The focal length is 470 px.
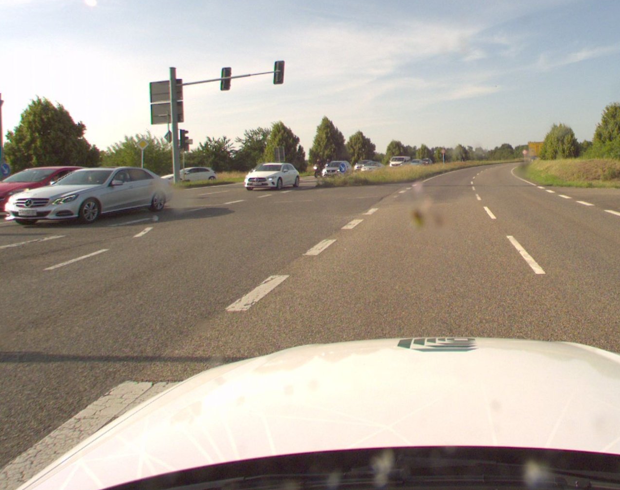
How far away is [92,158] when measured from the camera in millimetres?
46324

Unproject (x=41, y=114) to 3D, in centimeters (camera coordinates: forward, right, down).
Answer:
(4383, -2096, -1085)

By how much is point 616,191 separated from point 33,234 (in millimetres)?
20525

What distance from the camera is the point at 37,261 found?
8894 millimetres

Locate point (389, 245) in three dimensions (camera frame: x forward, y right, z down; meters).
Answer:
(8.65, 1.47, 0.02)

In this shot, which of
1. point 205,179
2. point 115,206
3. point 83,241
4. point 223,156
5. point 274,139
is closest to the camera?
point 83,241

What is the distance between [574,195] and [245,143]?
70.0 metres

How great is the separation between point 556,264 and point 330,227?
5.84 meters

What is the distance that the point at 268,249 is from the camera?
890 centimetres

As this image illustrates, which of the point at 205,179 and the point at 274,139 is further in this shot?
the point at 274,139

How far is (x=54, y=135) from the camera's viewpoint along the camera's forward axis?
143ft

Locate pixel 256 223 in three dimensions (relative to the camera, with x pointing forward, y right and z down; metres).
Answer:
(12.71, -1.21, -0.58)

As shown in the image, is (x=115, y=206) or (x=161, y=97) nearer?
(x=115, y=206)

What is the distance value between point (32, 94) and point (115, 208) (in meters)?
35.5

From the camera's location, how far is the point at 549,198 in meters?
16.7

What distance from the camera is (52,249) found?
10087 mm

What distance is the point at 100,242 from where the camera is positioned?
35.1 feet

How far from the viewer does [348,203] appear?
1733cm

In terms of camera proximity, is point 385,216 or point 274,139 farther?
point 274,139

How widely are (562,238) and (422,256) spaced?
3.11 metres

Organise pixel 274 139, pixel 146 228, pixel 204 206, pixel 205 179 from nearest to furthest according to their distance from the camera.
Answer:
pixel 146 228 < pixel 204 206 < pixel 205 179 < pixel 274 139

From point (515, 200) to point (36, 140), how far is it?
128ft

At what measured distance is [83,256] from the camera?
926cm
